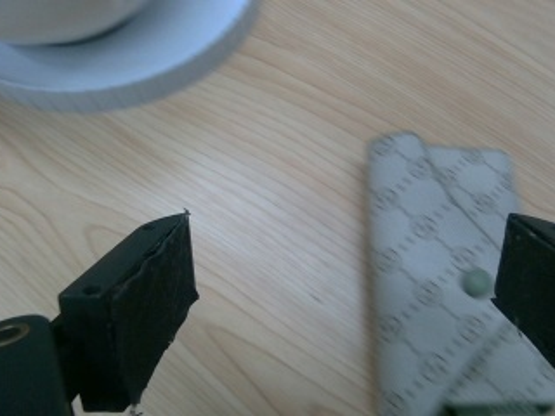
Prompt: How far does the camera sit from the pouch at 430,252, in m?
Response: 0.132 meters

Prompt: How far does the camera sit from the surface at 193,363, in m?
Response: 0.144 meters

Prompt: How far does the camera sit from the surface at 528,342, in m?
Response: 0.120 meters

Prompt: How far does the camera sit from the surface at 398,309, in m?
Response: 0.127 meters

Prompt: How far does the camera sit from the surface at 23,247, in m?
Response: 0.164 meters

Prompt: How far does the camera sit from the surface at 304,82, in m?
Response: 0.192 meters

